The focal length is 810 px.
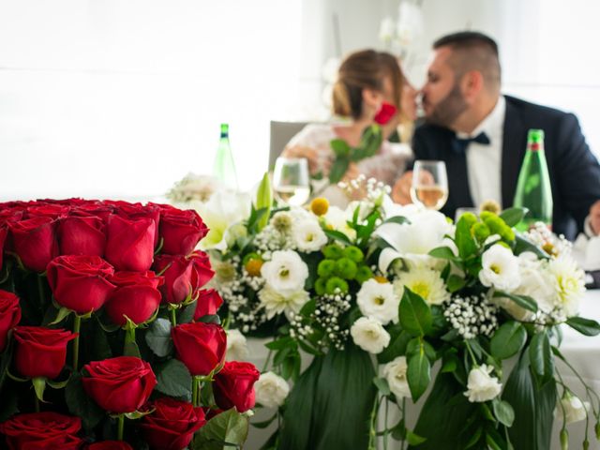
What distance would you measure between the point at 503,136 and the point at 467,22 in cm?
125

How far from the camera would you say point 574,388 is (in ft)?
3.22

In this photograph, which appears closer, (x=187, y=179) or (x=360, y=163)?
(x=187, y=179)

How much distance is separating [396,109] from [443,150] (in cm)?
28

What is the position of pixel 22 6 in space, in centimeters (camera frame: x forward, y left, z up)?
(267, 91, 72)

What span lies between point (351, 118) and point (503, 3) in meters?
1.12

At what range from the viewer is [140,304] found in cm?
46

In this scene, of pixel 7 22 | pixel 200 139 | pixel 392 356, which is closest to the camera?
pixel 392 356

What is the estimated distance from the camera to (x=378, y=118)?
2.71m

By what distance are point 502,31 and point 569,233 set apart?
1.44 meters

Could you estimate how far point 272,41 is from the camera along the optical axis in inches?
147

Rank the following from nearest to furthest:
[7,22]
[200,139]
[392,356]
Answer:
[392,356], [7,22], [200,139]

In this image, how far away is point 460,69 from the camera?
2.96m

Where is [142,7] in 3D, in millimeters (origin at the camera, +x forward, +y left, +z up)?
(3275, 634, 876)

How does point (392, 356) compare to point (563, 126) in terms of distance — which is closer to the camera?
point (392, 356)

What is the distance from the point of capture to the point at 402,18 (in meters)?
3.68

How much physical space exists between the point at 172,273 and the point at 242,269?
1.66ft

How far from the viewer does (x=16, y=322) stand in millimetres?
448

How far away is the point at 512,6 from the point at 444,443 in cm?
309

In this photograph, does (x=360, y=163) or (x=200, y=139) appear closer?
(x=360, y=163)

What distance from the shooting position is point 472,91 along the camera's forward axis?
292 cm

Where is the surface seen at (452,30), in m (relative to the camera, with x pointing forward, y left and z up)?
(3.90, -0.73, 0.93)

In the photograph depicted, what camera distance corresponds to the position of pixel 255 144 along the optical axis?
3.70 meters
